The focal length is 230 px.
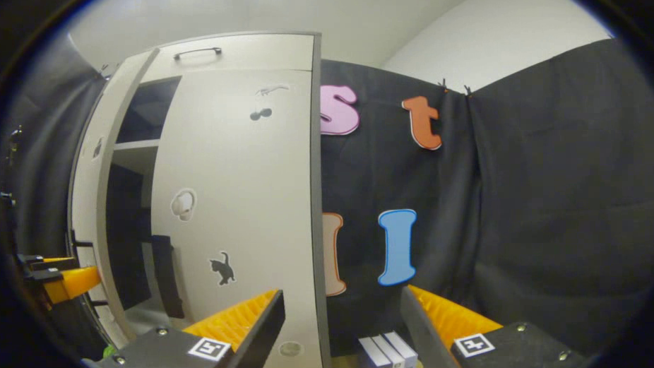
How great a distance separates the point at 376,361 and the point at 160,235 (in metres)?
0.477

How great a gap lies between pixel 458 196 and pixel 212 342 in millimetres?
902

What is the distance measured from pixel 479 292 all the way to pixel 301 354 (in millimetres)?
835

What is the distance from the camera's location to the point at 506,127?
2.375 feet

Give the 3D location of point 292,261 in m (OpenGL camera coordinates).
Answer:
(-0.051, -0.128, -0.310)

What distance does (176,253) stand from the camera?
269mm

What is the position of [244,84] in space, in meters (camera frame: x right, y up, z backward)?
(-0.152, 0.206, -0.356)

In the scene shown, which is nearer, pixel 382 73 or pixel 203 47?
pixel 203 47

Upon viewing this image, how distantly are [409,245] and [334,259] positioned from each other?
27.5 centimetres

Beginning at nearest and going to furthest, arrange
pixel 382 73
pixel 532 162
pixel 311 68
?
pixel 311 68, pixel 532 162, pixel 382 73

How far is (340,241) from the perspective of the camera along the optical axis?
0.674 meters

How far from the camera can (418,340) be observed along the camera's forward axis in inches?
3.49

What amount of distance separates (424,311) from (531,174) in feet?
2.936

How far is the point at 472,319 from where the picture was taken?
77 millimetres

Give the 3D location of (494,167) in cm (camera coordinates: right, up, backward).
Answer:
(70.4, 9.5, -77.1)

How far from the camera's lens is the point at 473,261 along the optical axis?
0.746 metres

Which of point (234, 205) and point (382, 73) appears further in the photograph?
point (382, 73)

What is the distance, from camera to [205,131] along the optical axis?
32.3cm

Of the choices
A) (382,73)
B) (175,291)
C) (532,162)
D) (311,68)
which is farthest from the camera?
(382,73)

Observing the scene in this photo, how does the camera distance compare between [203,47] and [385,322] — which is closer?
[203,47]

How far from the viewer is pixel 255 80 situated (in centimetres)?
36.3

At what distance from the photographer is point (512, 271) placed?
597mm

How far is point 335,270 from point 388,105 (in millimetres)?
702
